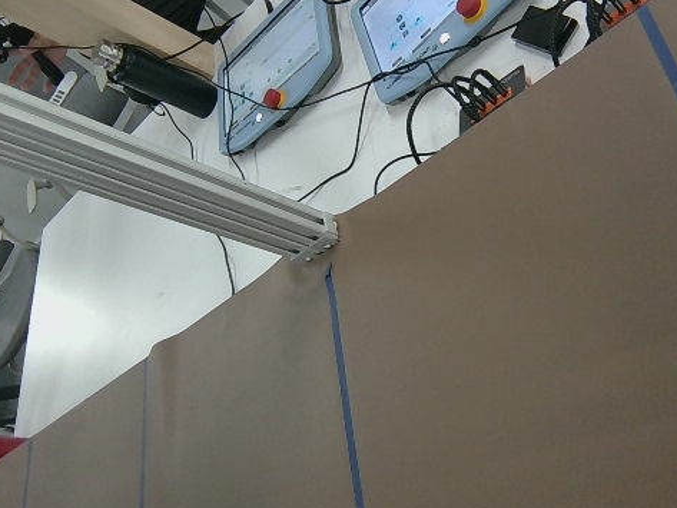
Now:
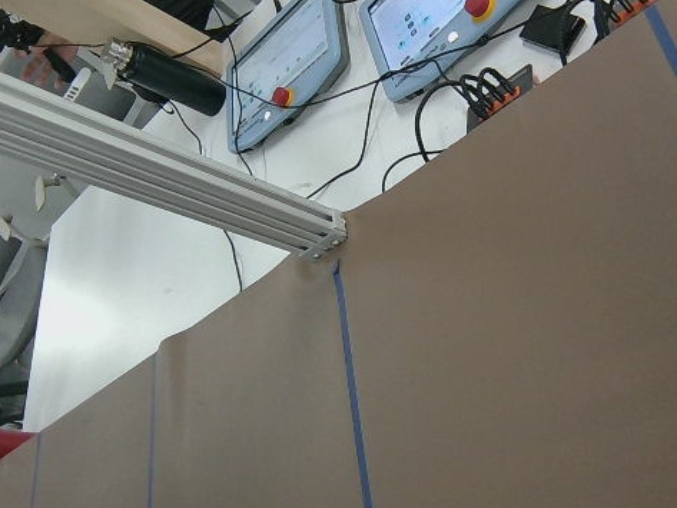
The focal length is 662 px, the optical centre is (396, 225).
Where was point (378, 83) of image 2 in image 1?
[370, 85]
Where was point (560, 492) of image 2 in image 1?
[554, 499]
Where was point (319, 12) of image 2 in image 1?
[311, 13]
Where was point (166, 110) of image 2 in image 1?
[157, 113]
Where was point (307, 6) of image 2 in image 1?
[298, 7]
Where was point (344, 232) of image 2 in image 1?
[336, 235]
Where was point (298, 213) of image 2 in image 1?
[289, 217]
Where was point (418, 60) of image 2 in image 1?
[410, 62]
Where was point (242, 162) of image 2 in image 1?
[234, 164]
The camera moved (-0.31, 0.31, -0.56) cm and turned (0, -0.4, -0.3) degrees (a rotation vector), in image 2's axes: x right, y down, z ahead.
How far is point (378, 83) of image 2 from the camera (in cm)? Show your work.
In image 1: (370, 85)
Lens distortion: small
With the camera's turn undone = (370, 85) rotated by (0, 0.4, 0.3) degrees = (375, 85)
Shift in x = 375 - 378 = -3 px, too small to triangulate
Depth by eye ≈ 92.4 cm
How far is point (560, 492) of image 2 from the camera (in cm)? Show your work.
In image 1: (554, 499)
Lens distortion: small
With the camera's turn undone = (554, 499) rotated by (0, 0.4, 0.3) degrees = (557, 500)
Shift in y = 500 - 492 = 8 px, too small to triangulate
Depth by eye ≈ 48.2 cm
